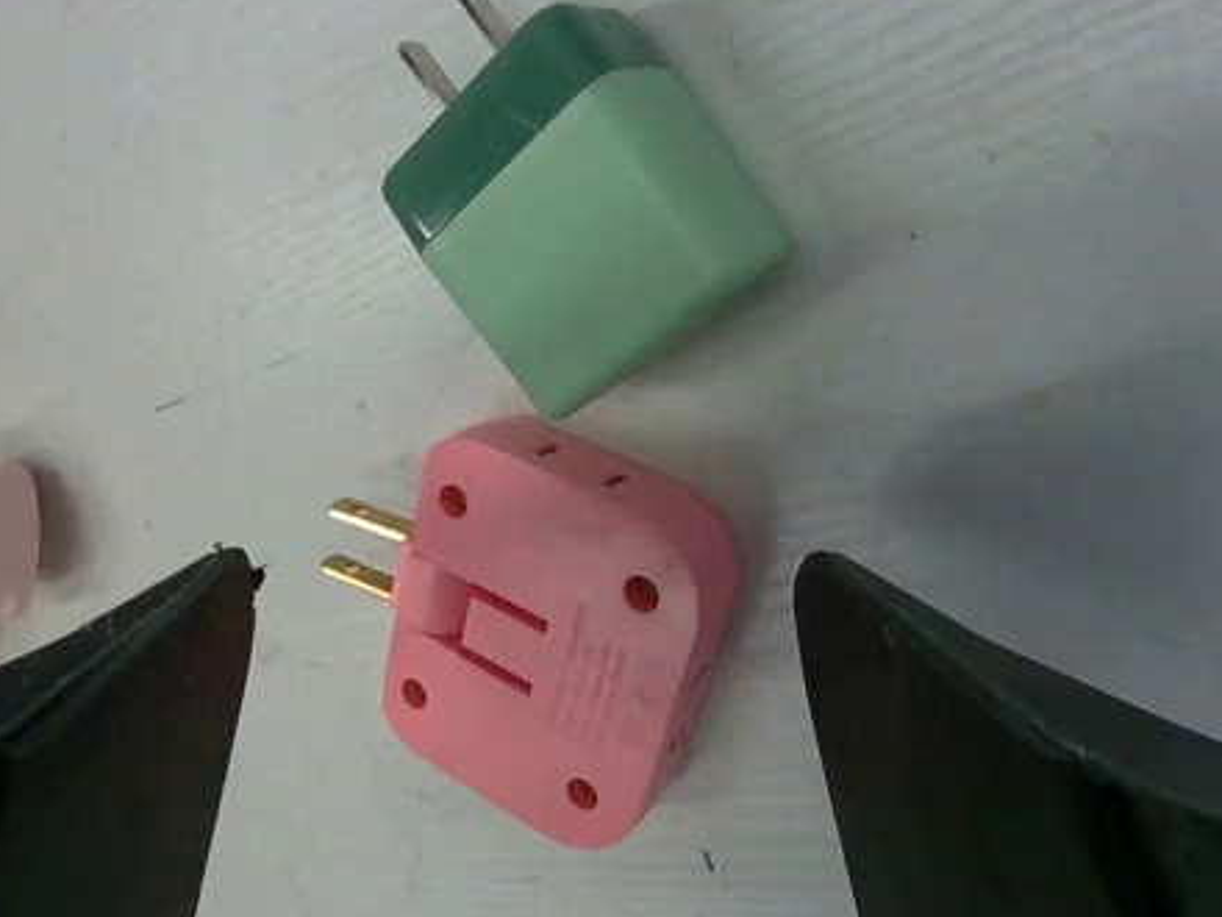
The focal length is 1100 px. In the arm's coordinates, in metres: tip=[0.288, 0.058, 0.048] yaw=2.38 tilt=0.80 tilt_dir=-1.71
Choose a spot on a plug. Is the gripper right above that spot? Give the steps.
Plug: at (562, 590)
Spot straight below the gripper: (594, 536)
Error right in the picture ≈ -0.005 m
Error up in the picture ≈ -0.010 m
Picture right, in the arm's axes = (cos(yaw), sin(yaw)) = (cos(2.38), sin(2.38)) = (-0.724, 0.690)
Picture up, in the arm's axes = (-sin(yaw), cos(yaw)) = (-0.690, -0.724)
Move = error right × picture right + error up × picture up = -0.005 × (-0.724, 0.690) + (-0.010) × (-0.690, -0.724) = (0.011, 0.004) m
Target = tip + move = (0.288, 0.058) + (0.011, 0.004) = (0.299, 0.062) m
Length of the move = √(0.011² + 0.004²) = 0.012 m
Lined up (within 0.02 m)? 0.012 < 0.02, so yes
